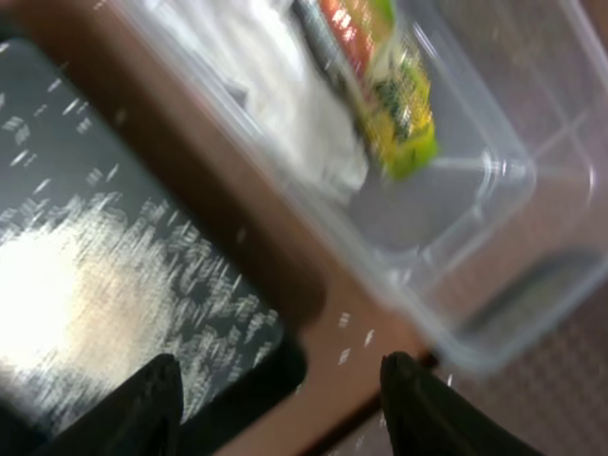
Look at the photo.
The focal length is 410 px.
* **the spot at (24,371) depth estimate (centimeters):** 25.5
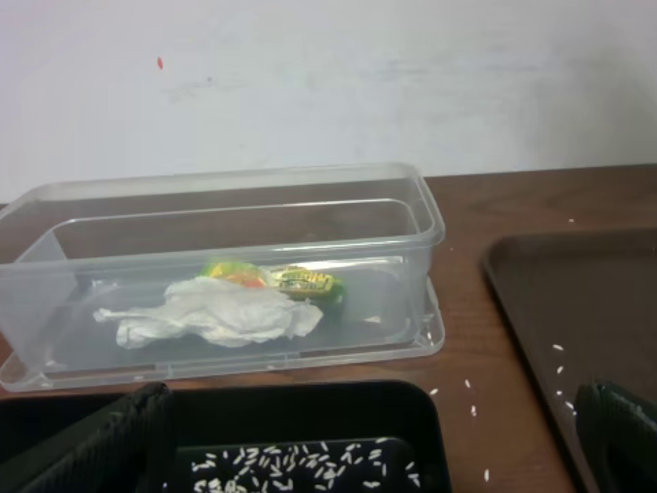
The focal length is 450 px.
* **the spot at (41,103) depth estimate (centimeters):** 55.8
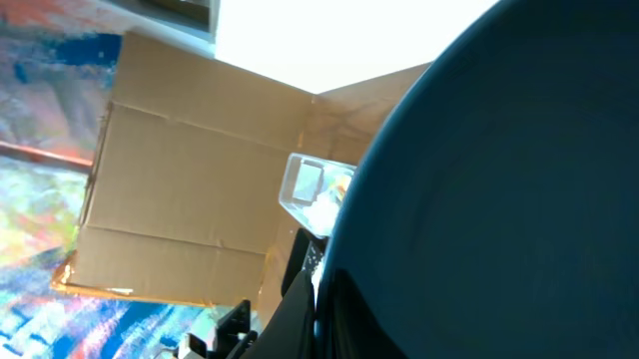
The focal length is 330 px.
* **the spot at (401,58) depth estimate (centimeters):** 55.5
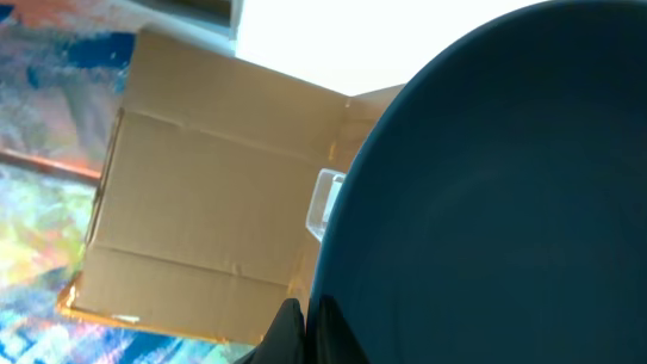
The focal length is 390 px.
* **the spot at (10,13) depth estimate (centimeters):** 90.5
